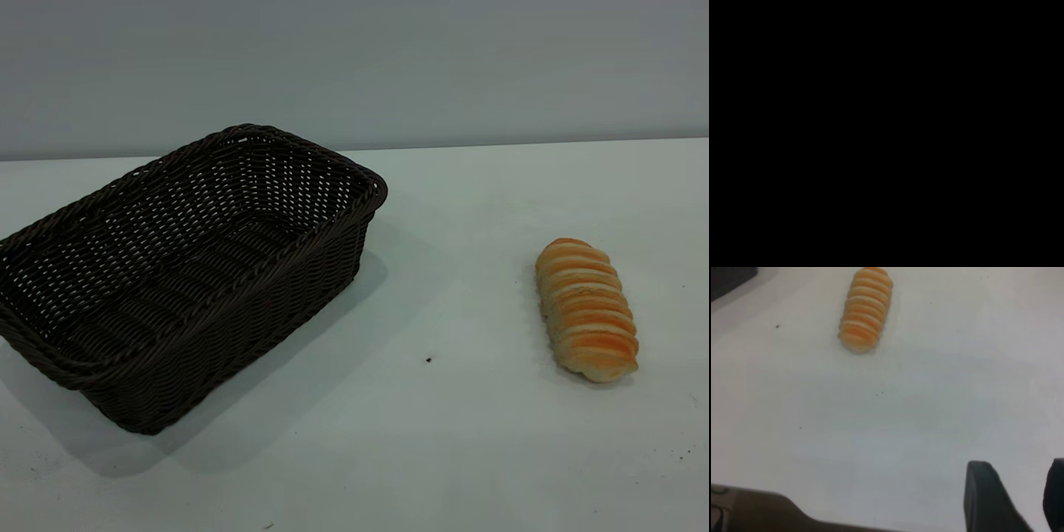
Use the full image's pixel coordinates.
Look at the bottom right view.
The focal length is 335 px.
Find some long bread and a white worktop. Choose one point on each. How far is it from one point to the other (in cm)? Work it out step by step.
Long bread: at (865, 311), depth ~ 47.9 cm
White worktop: at (920, 410), depth ~ 45.7 cm
Difference in the image plane ~ 16.0 cm
Depth difference = 47.9 - 45.7 = 2.2 cm
Total distance = sqrt(difference in the image plane**2 + depth difference**2) = sqrt(16.0**2 + 2.2**2) = 16.2 cm
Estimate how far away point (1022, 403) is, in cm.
46.2
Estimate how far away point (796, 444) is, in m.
0.44
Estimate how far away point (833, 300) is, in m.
0.54
